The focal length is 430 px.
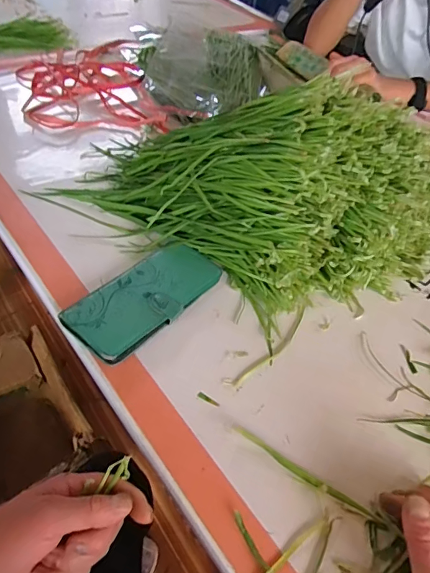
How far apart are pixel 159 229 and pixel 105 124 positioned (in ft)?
0.870

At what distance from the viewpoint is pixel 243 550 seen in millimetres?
313

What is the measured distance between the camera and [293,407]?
0.392m

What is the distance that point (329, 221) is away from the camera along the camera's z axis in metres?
0.450

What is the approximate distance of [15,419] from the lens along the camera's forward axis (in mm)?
1037

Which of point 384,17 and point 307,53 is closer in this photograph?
point 307,53

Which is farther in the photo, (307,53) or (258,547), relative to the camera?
(307,53)

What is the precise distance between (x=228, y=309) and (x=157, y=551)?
0.686 metres

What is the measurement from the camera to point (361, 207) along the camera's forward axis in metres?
0.466

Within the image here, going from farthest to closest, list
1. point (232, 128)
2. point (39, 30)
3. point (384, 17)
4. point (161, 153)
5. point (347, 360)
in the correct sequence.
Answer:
point (384, 17)
point (39, 30)
point (161, 153)
point (232, 128)
point (347, 360)

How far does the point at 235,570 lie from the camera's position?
304mm

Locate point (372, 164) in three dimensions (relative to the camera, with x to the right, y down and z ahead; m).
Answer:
(0.160, -0.124, 0.441)

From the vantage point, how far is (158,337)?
0.421 m

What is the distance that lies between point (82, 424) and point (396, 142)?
67.3cm

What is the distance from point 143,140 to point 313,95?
0.310 m

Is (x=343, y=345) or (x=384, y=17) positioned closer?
(x=343, y=345)

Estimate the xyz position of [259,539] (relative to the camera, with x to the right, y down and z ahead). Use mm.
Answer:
(32, 185, 317)

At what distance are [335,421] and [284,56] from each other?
0.785m

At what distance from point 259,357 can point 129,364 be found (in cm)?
12.4

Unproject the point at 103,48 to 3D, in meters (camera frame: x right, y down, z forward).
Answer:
(-0.216, -0.461, 0.839)

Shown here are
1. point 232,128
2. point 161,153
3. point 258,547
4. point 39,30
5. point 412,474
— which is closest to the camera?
point 258,547

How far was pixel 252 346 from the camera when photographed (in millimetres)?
429

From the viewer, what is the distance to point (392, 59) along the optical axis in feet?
3.335
